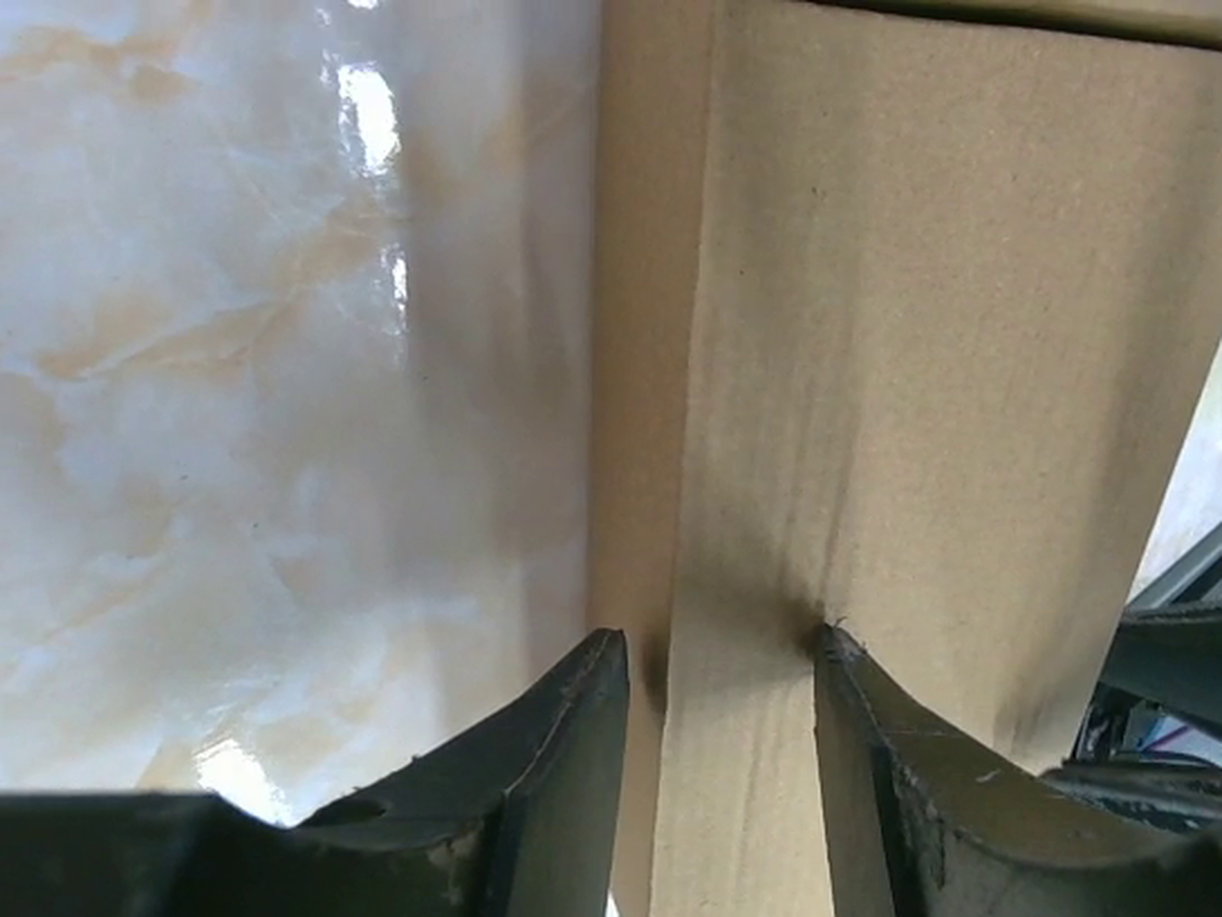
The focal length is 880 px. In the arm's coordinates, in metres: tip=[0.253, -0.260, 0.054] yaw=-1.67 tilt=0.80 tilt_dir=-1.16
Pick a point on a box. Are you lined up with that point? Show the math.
Box: pixel (927, 252)
Going straight down, the gripper lands at: (716, 652)
Offset right in the image ~ 0.024 m
Offset up in the image ~ 0.066 m
Image right, in the arm's axes = (cos(yaw), sin(yaw)) = (cos(-1.67), sin(-1.67)) = (-0.099, -0.995)
Image up, in the arm's axes = (-sin(yaw), cos(yaw)) = (0.995, -0.099)
Move = offset right * image right + offset up * image up = 0.024 * (-0.099, -0.995) + 0.066 * (0.995, -0.099) = (0.063, -0.030) m
Goal = tip + move = (0.253, -0.260) + (0.063, -0.030) = (0.316, -0.290) m
Length of the move = sqrt(0.063**2 + (-0.030)**2) = 0.070 m
Lined up (within 0.02 m)? 0.070 >= 0.02, so no
